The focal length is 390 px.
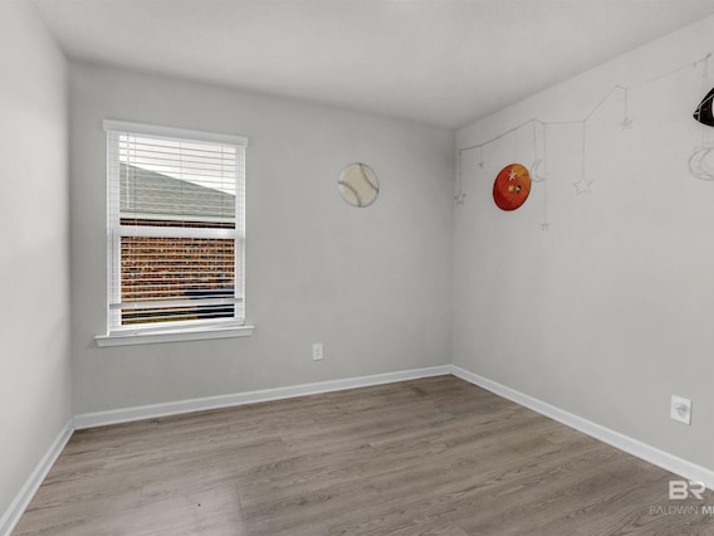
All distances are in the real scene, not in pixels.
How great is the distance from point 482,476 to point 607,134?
2.25m

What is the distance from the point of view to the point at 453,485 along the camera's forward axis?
206 cm

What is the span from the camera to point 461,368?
3869 millimetres

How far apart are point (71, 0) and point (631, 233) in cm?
339

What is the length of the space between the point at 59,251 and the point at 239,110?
159 cm

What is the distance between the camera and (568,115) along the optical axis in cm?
283

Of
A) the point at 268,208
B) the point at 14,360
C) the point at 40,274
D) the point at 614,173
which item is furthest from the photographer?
the point at 268,208

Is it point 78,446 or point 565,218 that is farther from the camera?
point 565,218

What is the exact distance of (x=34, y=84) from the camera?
198 centimetres

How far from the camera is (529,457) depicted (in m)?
2.35

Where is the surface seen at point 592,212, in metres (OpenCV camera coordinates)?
(1.58, -0.38, 2.67)

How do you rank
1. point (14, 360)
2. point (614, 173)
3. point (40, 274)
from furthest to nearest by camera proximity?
1. point (614, 173)
2. point (40, 274)
3. point (14, 360)

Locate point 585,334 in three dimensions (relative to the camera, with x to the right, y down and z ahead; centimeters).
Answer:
(157, 45, 273)

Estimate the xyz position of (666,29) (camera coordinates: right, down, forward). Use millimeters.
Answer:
(1735, -1335, 2230)

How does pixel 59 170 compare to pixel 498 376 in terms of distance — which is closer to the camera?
pixel 59 170

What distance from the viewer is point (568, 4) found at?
6.64 feet

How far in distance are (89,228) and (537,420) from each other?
342 centimetres

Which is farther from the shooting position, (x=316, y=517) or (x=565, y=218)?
(x=565, y=218)

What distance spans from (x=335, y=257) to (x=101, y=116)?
6.47 feet

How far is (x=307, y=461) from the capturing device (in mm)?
2269

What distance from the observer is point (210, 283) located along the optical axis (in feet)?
9.85

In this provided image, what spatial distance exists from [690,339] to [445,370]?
83.5 inches

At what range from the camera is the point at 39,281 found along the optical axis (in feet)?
6.69
